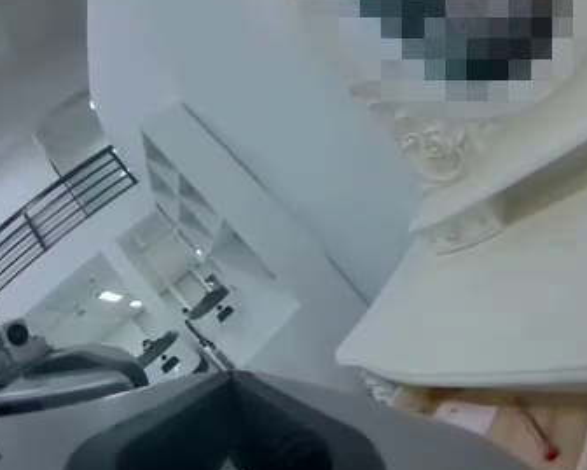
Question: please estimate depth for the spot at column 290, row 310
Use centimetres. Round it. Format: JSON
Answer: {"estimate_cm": 114}

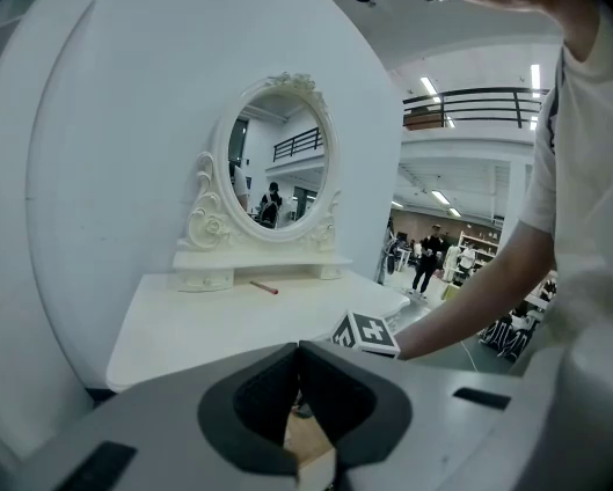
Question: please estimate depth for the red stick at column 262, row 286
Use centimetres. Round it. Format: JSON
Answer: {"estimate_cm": 59}

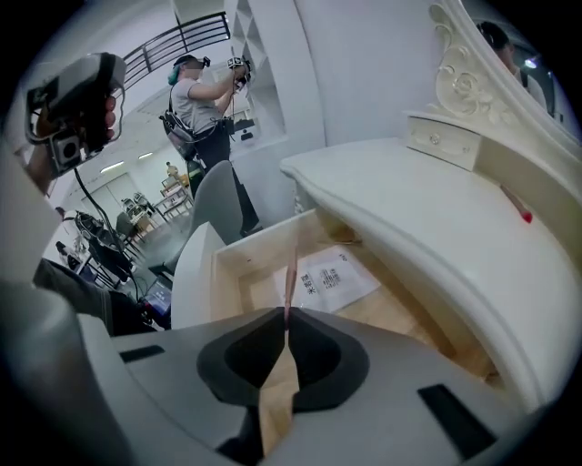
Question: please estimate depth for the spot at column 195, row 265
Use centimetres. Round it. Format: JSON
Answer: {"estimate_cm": 17}

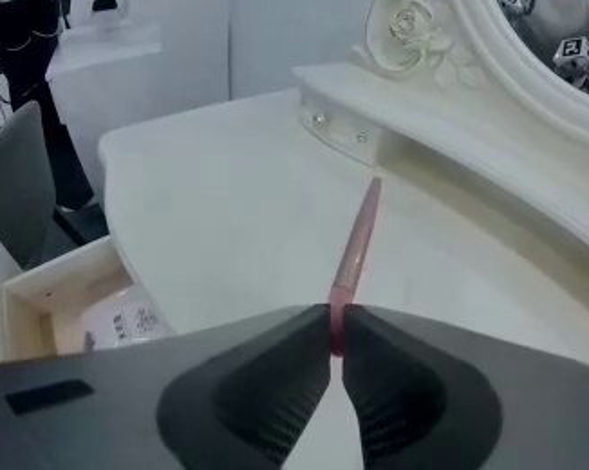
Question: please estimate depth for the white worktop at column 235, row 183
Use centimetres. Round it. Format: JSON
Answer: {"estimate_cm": 33}

